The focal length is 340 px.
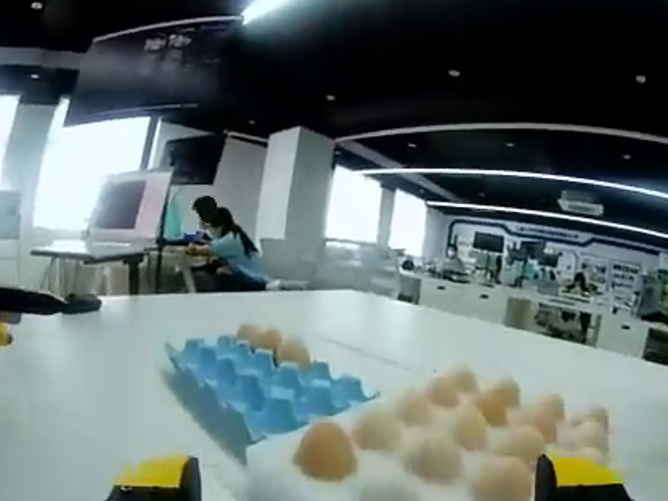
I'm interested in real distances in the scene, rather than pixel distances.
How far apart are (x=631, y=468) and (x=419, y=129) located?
4.406 metres

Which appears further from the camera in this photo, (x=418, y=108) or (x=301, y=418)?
(x=418, y=108)

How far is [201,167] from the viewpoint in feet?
6.669

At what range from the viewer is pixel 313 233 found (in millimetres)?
4974

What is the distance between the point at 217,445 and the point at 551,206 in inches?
242.88

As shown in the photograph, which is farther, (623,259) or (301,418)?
(623,259)

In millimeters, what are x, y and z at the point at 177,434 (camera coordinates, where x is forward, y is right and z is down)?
(240, -141, 152)

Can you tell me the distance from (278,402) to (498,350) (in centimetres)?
55.0

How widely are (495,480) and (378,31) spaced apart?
2.991 meters

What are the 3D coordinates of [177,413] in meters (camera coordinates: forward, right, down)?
(0.274, -0.156, 0.149)

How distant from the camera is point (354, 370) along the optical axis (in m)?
0.457

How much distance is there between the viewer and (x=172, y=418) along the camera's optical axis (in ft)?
0.865

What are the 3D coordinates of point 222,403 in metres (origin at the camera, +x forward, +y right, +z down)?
(0.258, -0.099, 0.127)

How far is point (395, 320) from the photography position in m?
0.844

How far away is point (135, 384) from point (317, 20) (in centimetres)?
286.5

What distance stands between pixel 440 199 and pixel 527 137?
2254 millimetres

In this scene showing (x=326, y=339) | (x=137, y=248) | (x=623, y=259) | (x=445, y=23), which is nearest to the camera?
(x=326, y=339)

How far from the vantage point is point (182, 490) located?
2.85 inches

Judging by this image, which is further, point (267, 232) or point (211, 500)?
point (267, 232)

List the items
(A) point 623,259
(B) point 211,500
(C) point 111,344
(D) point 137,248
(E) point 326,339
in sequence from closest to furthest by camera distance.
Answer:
1. (B) point 211,500
2. (C) point 111,344
3. (E) point 326,339
4. (D) point 137,248
5. (A) point 623,259

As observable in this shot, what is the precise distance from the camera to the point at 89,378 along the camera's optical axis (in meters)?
0.299

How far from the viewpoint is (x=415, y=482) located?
0.542 feet

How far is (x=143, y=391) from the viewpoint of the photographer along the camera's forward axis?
0.304 metres
